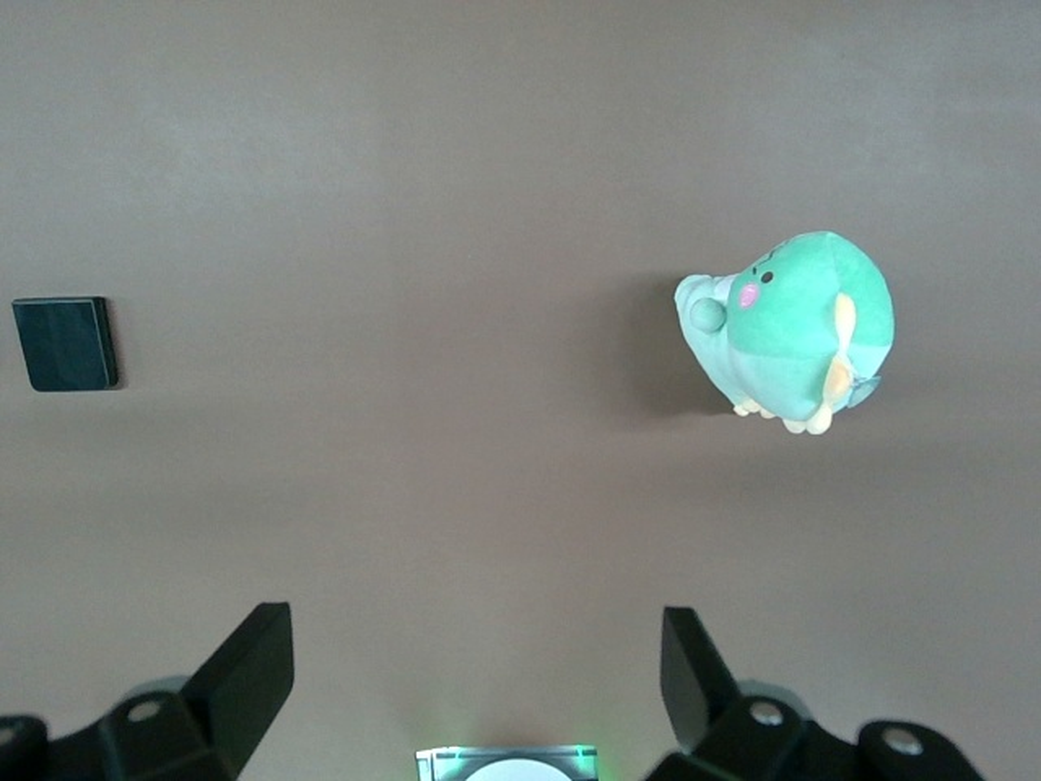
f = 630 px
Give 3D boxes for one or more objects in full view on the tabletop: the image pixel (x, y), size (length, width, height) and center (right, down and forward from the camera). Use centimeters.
1. turquoise plush toy: [802, 335], [11.7, 11.2, 18.6], [18.9, -5.0, 47.5] cm

